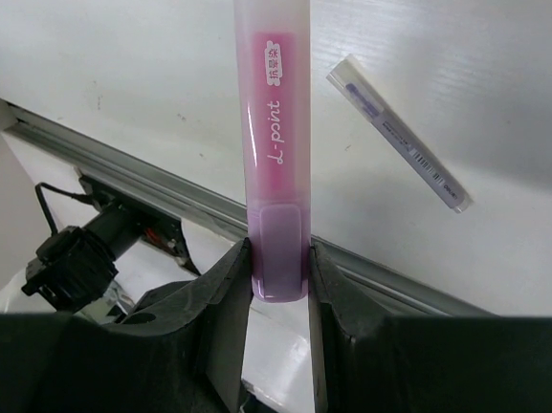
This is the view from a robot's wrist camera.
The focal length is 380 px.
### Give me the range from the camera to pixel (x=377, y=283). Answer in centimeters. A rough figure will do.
34cm.

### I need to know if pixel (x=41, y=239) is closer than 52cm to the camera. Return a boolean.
False

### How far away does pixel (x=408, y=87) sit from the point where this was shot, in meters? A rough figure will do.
0.20m.

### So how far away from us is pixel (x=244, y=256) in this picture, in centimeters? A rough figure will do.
13cm.

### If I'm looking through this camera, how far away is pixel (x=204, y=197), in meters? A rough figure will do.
0.42m.

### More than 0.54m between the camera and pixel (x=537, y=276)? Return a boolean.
False

